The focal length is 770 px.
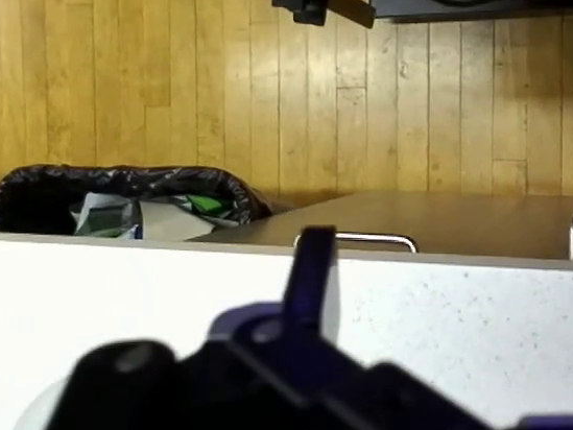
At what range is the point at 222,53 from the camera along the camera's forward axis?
4.893ft

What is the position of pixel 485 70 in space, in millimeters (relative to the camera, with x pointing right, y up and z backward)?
(347, 252, -1293)

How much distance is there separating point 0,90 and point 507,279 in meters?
1.47

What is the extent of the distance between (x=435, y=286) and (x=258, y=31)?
3.496 ft

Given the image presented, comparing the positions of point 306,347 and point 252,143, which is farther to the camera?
point 252,143

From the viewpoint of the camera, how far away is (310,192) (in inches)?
57.25

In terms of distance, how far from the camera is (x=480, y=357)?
0.47m

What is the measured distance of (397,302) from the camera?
0.49 meters

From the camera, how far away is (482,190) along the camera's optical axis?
4.338ft

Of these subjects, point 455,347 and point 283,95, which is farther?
point 283,95

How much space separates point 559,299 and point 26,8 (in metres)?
1.47

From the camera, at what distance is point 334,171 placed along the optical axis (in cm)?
143.0

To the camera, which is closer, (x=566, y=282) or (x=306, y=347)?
(x=306, y=347)

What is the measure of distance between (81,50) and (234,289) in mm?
1213

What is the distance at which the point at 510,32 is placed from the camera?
1.27 metres

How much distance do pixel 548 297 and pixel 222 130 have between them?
111.9cm

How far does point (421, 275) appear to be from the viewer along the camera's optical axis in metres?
0.48

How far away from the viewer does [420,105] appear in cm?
134.9

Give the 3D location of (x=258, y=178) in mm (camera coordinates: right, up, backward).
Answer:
(-51, 70, -1493)

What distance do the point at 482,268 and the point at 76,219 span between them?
782 millimetres

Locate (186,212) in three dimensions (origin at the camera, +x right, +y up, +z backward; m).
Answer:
(-0.126, 0.004, -1.026)

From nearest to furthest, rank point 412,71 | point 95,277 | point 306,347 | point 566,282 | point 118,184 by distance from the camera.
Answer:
1. point 306,347
2. point 566,282
3. point 95,277
4. point 118,184
5. point 412,71

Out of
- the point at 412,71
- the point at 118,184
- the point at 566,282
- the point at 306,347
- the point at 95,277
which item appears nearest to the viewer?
the point at 306,347
